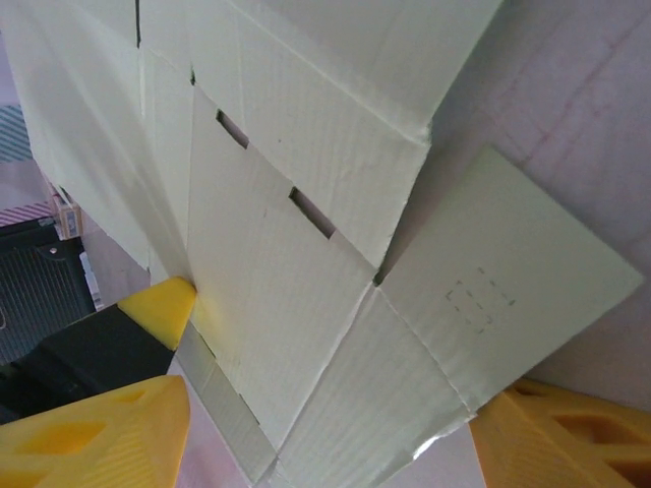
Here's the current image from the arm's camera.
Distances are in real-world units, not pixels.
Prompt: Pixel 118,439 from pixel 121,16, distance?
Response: 18.5cm

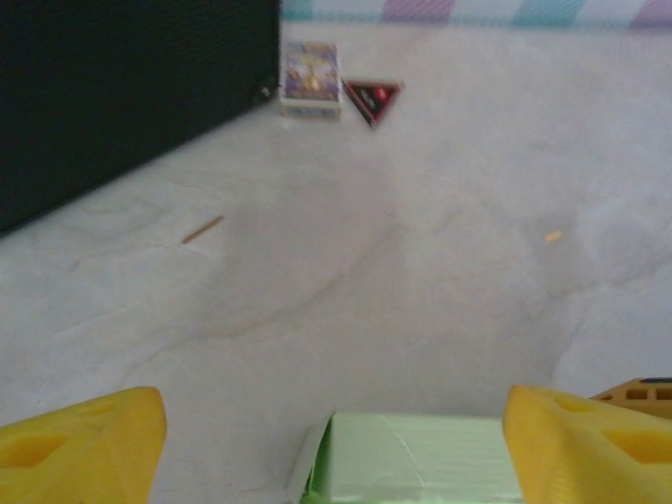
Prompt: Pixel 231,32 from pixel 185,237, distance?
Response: 16.1cm

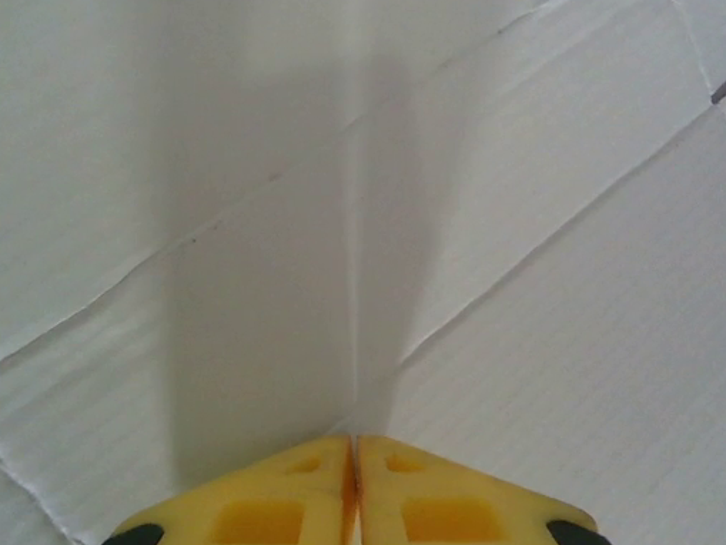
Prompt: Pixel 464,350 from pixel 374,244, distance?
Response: 2.5cm

